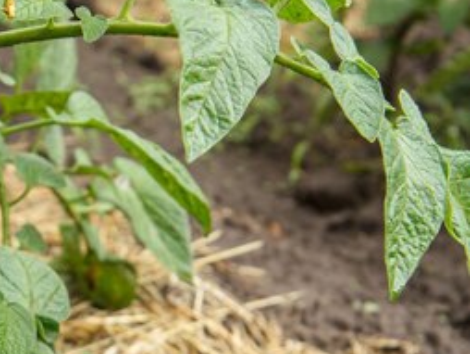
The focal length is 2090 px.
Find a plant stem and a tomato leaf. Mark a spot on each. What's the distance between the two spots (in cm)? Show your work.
Plant stem: at (74, 30), depth ≈ 92.1 cm
Tomato leaf: at (409, 191), depth ≈ 90.2 cm
Difference across the image ≈ 16.2 cm
Depth difference = 92.1 - 90.2 = 1.9 cm
Straight-line distance = √(difference across the image² + depth difference²) = √(16.2² + 1.9²) = 16.3 cm
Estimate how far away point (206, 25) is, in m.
0.872
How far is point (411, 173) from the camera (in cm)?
90.4
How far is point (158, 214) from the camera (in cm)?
139.6
